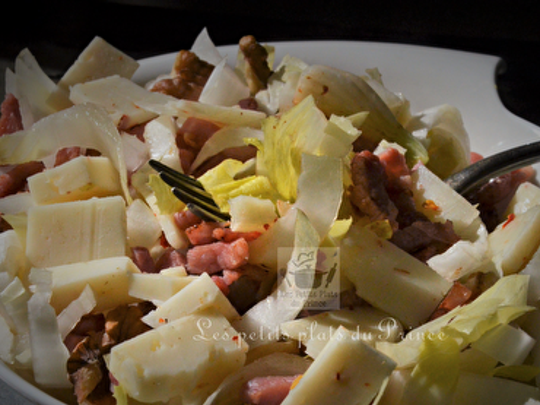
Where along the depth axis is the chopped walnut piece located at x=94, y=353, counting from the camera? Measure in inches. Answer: Close to 8.0 inches.
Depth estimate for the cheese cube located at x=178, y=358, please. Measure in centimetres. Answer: About 19.3 centimetres.
